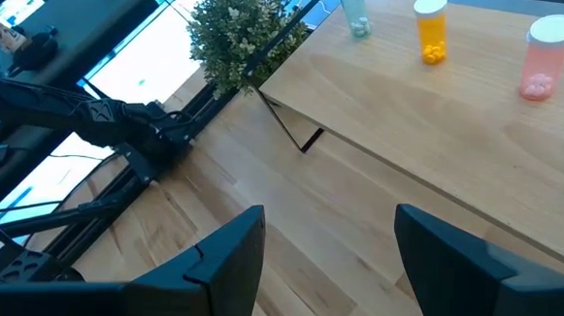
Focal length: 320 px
What planar nudge makes the fingers point straight at the white cap at (429, 7)? Use mm. A rough figure will do.

right 93; up 86

How far must the arm move sideways so the gripper is aligned with the pink bottle at (554, 28)? Use mm. A rough figure will do.

right 154

How far to go forward till I'm level with the white cap at (429, 7)? Use mm. A rough figure will do. Just the number.

195

Vertical offset of the pink bottle at (554, 28) w.r.t. gripper axis, gripper frame. Use mm. A rough figure will do.

up 67

How far forward, along the gripper's axis, is the pink bottle at (554, 28) from the tips of the jaws? Use mm. A rough figure will do. Just the number.

129

